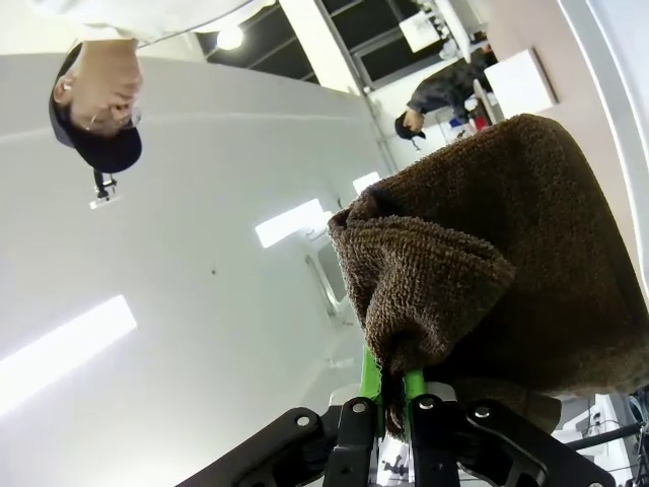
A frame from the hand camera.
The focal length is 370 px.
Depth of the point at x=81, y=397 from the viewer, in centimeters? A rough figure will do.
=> That's 129 cm.
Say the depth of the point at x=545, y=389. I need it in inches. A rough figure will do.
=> Approximately 5 in.
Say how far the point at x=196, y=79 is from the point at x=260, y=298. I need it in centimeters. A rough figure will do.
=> roughly 173 cm
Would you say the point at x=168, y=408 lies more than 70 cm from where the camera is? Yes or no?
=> yes
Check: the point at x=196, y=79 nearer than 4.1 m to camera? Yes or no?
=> yes
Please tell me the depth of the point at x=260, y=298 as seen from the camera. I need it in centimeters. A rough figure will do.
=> Its depth is about 247 cm.
